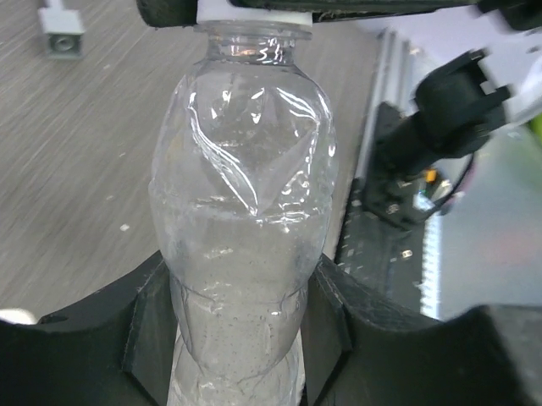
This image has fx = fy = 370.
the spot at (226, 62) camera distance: 9.0 cm
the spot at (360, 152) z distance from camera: 47.5 cm
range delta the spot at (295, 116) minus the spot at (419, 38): -57.8 cm
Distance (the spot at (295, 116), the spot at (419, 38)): 68.8 cm
